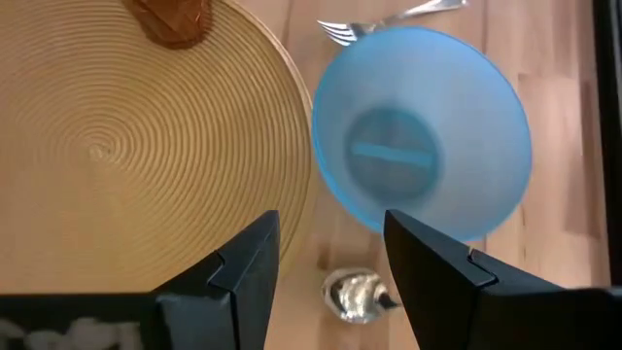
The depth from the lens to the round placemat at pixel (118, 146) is 26.2 centimeters.
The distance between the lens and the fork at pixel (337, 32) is 31.7 centimeters.
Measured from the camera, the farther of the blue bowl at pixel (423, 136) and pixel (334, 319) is the blue bowl at pixel (423, 136).
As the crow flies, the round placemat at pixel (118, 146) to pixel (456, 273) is 27.5 centimeters.
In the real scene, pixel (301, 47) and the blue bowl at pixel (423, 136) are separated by 14.6 centimeters, point to point.
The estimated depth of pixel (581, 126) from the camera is 33.3 centimeters.
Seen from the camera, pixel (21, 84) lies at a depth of 26.3 centimeters.
